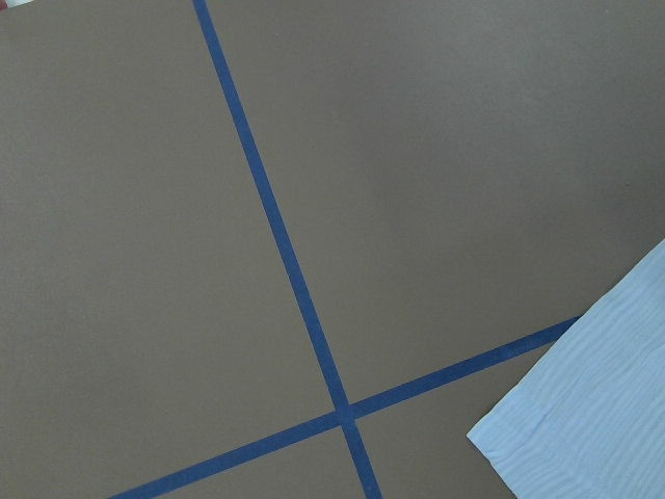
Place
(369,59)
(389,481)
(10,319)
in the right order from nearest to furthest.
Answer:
(389,481), (10,319), (369,59)

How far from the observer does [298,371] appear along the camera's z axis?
12.89 inches

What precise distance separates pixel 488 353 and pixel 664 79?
0.870 feet

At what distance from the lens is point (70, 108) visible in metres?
0.375

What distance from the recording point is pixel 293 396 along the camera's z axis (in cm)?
32.4

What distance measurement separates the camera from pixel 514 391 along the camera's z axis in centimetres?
32.3

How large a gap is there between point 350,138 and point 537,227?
15.3 cm

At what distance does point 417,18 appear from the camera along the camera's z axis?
0.396 m

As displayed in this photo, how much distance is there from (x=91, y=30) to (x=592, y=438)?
482mm

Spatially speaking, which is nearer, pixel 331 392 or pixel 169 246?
pixel 331 392

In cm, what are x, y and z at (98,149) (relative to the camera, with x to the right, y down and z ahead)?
(-17.8, -7.8, 36.7)

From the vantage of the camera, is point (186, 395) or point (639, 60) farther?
point (639, 60)

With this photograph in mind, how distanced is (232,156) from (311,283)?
115 mm

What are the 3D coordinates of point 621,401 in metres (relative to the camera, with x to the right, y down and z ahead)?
(0.193, 0.100, 0.321)

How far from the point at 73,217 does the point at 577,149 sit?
1.246 feet

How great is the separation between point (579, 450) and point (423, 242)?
17.0 cm

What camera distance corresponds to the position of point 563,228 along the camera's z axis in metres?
0.352

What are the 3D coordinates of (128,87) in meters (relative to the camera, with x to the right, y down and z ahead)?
(-0.161, -0.129, 0.380)

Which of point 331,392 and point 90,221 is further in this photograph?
point 90,221

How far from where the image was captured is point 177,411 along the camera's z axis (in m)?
0.321

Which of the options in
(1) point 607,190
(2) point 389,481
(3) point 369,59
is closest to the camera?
(2) point 389,481

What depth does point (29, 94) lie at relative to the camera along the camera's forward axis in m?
0.379

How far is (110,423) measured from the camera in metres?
0.319
